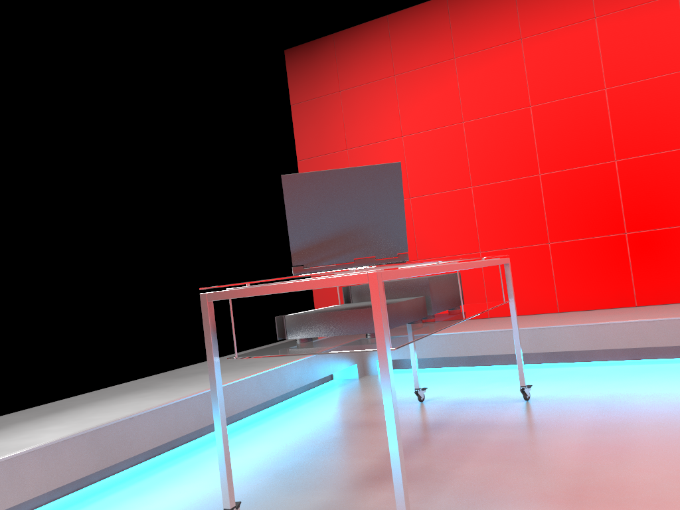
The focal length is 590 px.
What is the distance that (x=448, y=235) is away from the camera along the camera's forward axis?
4.56m

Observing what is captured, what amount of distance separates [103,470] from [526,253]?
124 inches

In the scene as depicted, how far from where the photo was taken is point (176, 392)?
2.66 metres

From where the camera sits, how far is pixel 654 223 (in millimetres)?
3911

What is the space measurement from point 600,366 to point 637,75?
6.55 ft

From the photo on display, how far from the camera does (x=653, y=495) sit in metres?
1.56

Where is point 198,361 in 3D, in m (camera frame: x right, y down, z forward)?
(-0.90, 0.68, 3.75)

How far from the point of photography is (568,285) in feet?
13.7

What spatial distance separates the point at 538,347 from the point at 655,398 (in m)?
0.97

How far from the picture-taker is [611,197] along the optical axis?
13.2ft

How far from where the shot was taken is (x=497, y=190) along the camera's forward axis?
4.38 meters

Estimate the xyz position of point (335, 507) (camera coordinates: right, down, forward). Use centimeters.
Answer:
(-1, 75, 174)

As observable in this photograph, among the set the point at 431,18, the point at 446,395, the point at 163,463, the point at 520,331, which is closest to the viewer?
the point at 163,463

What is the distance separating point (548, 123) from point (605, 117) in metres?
0.37

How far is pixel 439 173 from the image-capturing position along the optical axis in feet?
15.0

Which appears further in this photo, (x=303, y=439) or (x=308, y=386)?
(x=308, y=386)

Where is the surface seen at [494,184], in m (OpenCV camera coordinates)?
(1.15, -0.53, 4.39)

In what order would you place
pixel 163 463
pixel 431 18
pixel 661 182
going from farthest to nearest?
pixel 431 18 → pixel 661 182 → pixel 163 463

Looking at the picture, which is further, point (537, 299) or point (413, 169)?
point (413, 169)

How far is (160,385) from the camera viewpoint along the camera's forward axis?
2957 mm

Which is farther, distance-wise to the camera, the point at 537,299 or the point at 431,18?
the point at 431,18

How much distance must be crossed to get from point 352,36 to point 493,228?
1989 mm

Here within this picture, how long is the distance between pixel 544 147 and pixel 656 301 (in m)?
1.29
